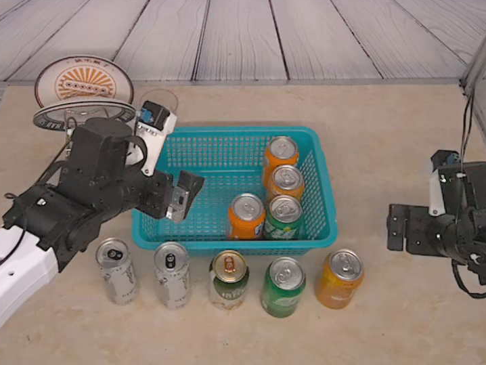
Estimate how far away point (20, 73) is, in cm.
125.0
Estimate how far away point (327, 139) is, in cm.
113.8
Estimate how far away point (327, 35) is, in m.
1.163
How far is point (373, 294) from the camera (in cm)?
90.1
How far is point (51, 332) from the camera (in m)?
0.862
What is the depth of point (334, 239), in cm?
86.4
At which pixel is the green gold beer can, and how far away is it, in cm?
(228, 269), 81.2 cm
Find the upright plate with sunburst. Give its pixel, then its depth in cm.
(63, 77), 103.4 cm
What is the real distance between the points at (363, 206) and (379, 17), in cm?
42.0
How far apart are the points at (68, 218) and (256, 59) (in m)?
0.778
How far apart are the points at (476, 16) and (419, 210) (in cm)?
63.3
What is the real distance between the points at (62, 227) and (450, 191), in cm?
45.2
